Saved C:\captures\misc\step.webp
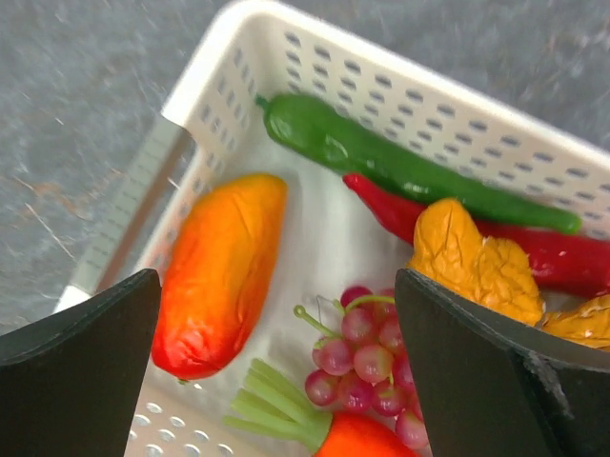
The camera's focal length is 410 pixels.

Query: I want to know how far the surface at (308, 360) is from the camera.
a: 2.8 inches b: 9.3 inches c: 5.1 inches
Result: b
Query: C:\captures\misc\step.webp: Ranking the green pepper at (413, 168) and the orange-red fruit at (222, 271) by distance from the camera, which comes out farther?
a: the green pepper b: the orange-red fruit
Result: a
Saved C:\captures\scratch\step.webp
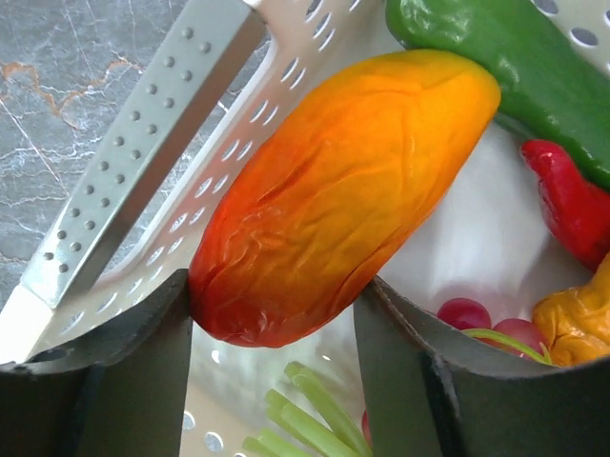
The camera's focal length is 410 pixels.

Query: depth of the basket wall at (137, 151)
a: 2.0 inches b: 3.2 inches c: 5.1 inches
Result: b
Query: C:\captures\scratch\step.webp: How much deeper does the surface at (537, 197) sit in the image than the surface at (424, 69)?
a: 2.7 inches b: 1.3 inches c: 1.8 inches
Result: c
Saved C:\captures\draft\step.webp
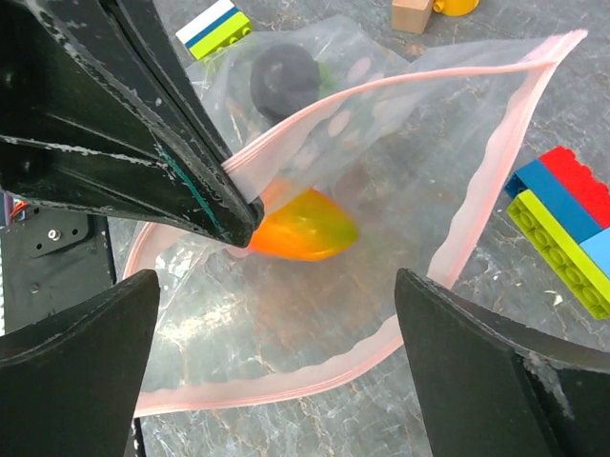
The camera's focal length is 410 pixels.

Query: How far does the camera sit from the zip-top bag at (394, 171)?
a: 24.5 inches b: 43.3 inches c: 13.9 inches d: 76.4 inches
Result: c
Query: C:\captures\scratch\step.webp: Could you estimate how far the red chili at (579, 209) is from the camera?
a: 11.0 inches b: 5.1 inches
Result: b
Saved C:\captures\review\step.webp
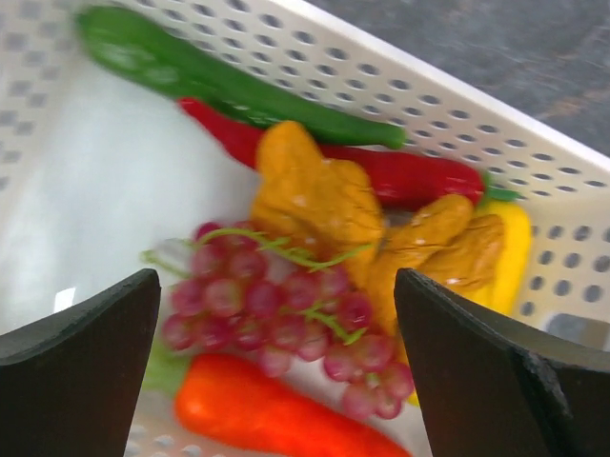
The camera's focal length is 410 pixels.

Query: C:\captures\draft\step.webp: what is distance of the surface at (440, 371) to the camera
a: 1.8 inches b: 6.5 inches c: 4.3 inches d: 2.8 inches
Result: c
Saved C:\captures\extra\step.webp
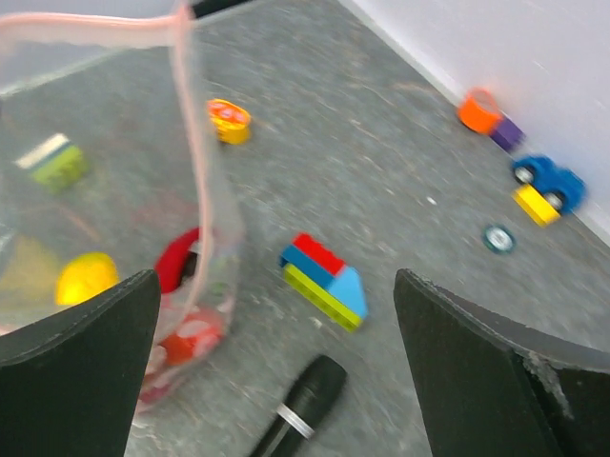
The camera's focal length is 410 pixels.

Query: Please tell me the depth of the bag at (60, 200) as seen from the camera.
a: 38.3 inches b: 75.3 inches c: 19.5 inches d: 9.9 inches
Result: c
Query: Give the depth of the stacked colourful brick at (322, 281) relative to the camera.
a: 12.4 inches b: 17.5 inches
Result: b
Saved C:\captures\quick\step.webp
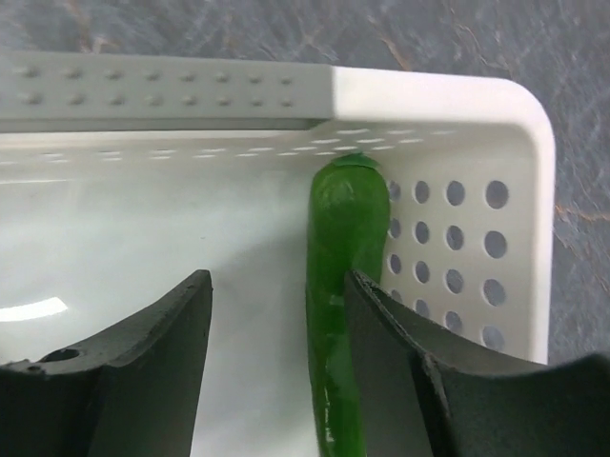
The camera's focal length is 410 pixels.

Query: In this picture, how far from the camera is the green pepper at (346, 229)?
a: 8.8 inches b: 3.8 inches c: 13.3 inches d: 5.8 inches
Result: d
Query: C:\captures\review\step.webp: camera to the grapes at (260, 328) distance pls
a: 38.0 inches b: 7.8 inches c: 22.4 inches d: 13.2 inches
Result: b
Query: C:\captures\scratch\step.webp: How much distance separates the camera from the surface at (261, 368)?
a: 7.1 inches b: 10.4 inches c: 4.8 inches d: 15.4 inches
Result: a
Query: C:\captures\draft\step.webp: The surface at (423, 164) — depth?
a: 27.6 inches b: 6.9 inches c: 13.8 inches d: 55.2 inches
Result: c
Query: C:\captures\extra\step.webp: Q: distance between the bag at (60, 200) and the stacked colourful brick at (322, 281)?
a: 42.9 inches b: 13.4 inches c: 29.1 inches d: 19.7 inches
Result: b
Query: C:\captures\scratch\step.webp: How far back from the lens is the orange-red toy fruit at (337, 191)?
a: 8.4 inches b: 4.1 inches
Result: b
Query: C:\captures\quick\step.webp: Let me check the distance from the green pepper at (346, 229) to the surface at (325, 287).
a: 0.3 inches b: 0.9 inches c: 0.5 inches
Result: b
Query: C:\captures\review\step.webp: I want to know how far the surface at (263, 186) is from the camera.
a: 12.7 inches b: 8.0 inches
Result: b
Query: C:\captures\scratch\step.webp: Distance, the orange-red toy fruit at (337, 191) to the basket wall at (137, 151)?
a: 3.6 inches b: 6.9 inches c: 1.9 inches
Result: c
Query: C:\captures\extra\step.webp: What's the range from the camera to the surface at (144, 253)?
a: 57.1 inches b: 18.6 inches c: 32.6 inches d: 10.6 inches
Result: b
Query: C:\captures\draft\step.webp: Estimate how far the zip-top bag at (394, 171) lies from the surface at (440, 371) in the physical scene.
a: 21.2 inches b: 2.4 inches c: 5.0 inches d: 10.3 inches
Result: d
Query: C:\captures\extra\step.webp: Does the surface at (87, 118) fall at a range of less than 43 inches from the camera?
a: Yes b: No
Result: a
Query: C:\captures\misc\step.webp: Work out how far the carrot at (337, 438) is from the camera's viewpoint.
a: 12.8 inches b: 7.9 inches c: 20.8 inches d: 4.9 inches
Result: b
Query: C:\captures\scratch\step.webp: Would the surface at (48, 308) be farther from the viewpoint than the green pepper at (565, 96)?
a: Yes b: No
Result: b
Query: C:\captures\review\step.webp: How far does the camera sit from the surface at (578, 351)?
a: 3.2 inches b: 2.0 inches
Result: a
